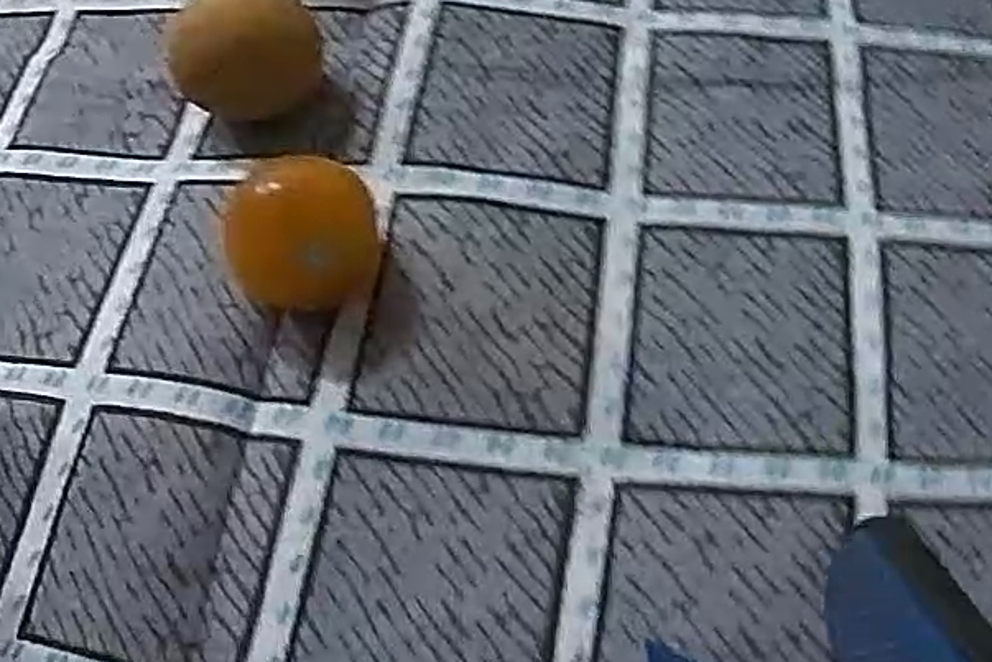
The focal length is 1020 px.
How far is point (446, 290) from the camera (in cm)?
15.2
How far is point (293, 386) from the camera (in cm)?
14.7
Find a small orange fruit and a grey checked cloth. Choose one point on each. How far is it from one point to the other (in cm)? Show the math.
Small orange fruit: pixel (300, 219), depth: about 14.2 cm
Grey checked cloth: pixel (811, 167), depth: about 15.7 cm
Gap across the image: about 8.2 cm
Depth gap = 15.7 - 14.2 = 1.5 cm
Straight-line distance = sqrt(gap across the image^2 + depth gap^2) = sqrt(8.2^2 + 1.5^2) = 8.3 cm
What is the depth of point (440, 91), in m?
0.174
